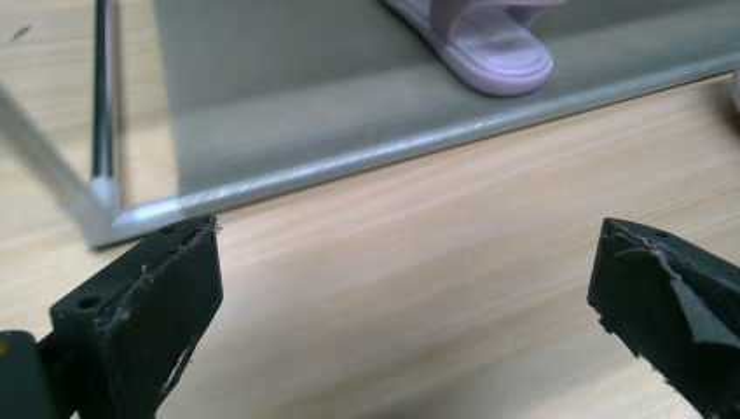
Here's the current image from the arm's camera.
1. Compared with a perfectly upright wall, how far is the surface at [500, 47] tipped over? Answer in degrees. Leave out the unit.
88
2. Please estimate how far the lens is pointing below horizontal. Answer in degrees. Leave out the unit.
57
